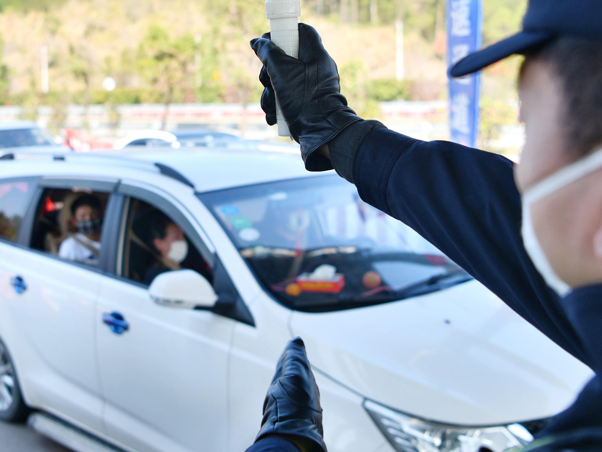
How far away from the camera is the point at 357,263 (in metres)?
3.95

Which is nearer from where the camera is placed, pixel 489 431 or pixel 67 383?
pixel 489 431

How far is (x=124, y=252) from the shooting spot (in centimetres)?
424

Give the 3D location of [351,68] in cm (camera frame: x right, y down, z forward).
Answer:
(192, -611, 3179)

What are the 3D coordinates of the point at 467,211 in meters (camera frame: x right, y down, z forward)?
(0.29, -0.03, 1.48)

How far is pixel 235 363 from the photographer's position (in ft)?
11.5

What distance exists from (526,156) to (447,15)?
933 cm

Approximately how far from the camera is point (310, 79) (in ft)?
5.44

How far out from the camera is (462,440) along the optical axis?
9.79 ft

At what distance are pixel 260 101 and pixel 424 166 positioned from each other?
368 millimetres

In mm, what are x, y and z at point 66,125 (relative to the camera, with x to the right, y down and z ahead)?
(-10458, -4465, 35890)

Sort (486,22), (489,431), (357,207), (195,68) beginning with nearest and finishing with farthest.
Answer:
(489,431) → (357,207) → (195,68) → (486,22)

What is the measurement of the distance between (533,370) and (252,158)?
2.00m

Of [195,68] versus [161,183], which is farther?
[195,68]

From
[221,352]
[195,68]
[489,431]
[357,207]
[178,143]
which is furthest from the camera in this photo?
[195,68]

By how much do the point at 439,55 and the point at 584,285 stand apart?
206 feet

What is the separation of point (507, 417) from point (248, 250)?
1.35 metres

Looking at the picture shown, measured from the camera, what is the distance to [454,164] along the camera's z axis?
1.52m

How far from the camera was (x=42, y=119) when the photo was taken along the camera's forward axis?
4031 centimetres

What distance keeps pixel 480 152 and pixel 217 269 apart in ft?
7.57

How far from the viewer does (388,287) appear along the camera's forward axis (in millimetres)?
3797

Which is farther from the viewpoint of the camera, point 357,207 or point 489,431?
point 357,207

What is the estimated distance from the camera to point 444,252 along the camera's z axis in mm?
1584
